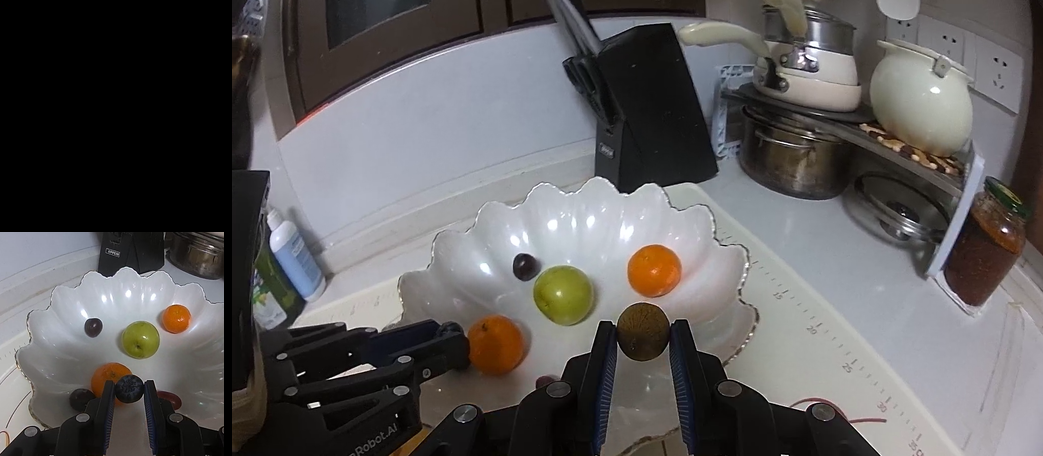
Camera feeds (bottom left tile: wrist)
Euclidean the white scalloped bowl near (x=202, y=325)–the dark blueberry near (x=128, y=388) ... 20 centimetres.
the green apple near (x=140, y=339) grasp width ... 5 centimetres.
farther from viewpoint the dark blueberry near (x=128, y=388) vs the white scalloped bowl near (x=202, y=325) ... The white scalloped bowl.
